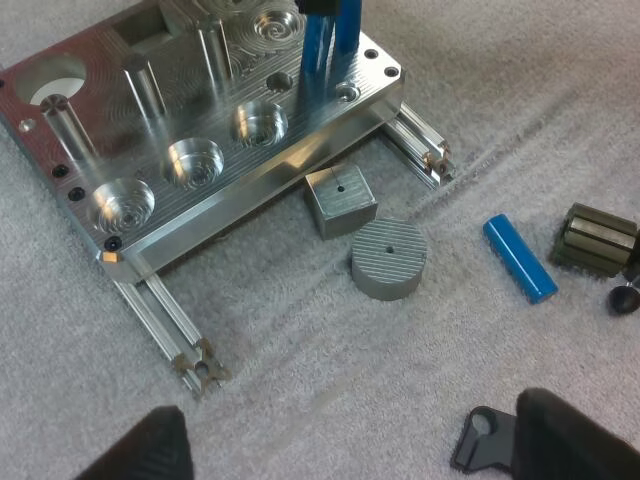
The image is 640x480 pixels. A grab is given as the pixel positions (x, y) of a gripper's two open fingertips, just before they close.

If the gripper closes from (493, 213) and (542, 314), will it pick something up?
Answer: Yes

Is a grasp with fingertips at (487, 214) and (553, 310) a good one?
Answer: Yes

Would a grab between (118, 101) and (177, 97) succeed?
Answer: Yes

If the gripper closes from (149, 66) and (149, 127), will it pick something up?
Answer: Yes

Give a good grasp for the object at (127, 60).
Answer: [[119, 105], [176, 87]]

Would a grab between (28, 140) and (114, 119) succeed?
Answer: Yes

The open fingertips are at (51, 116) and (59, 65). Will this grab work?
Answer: No

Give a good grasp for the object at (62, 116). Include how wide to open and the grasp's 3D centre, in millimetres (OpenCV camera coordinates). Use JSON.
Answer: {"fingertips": [[42, 149], [101, 122]], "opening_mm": 39, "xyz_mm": [-164, -73, 387]}

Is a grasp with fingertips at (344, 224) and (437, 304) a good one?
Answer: No

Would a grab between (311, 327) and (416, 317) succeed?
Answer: No

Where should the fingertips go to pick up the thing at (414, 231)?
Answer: [[335, 256], [438, 274]]

